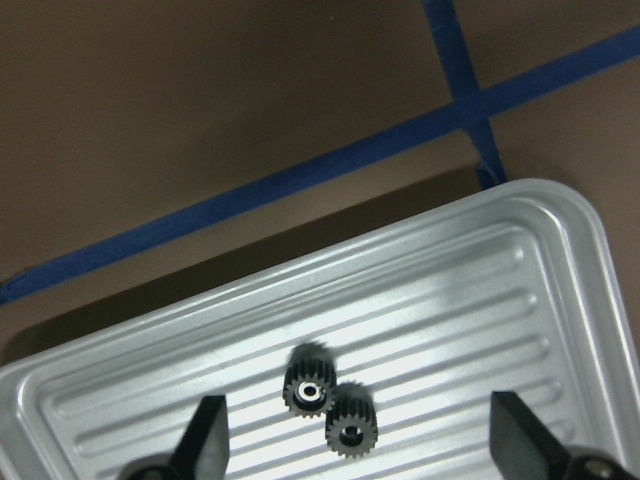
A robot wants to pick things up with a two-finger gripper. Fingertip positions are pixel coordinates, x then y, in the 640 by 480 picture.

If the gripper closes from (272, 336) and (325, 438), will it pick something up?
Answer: No

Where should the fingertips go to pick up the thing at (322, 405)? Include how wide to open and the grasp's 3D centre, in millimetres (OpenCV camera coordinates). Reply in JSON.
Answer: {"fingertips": [[284, 415], [328, 346]], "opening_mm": 37, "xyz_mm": [-7, 59, 194]}

